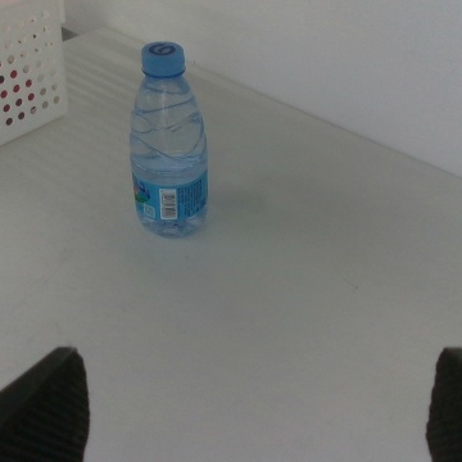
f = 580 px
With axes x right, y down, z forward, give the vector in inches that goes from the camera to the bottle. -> (-2.0, -2.8, 17.9)
